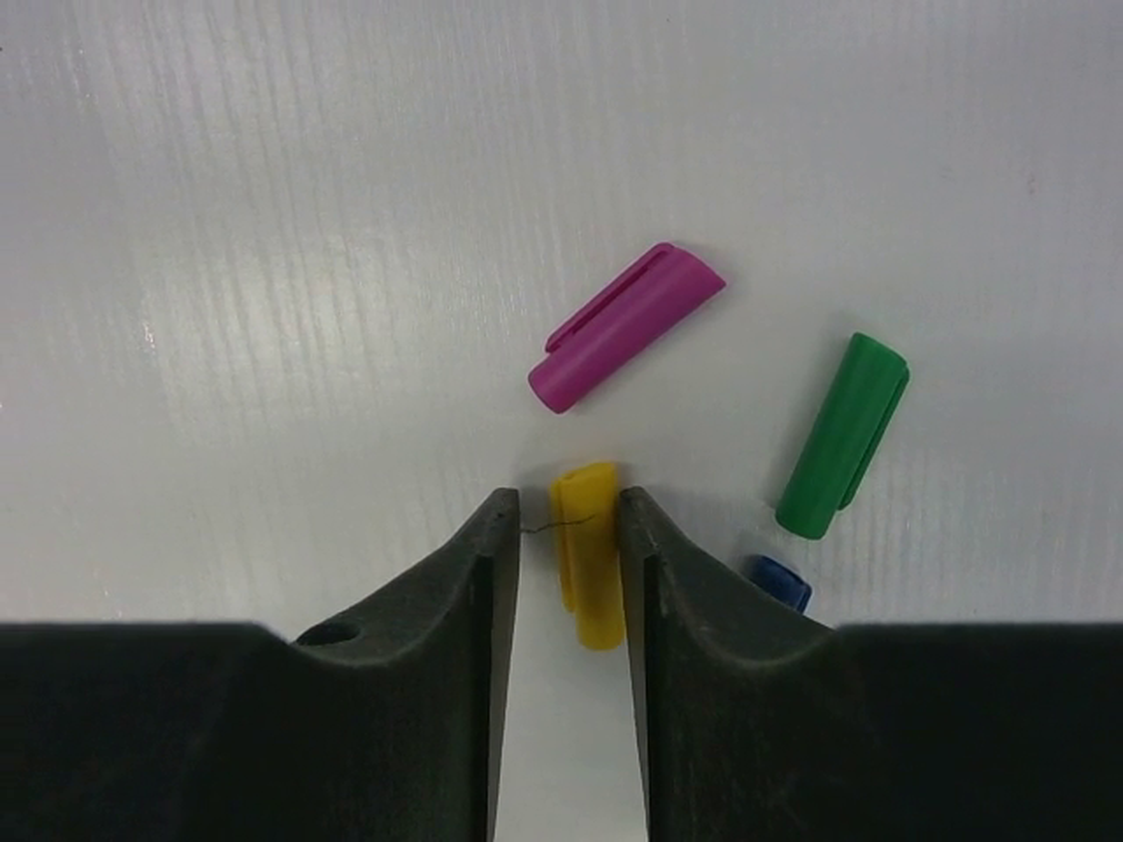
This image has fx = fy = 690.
- Suppose the robot is aiming for the yellow cap at (583, 495) but is positioned above the green cap at (871, 378) by mistake. To fix this, should it move right or left?
- left
- Numbering the items starting from the image's left edge, which gets number 1, the magenta cap at (669, 281) or the green cap at (871, 378)?
- the magenta cap
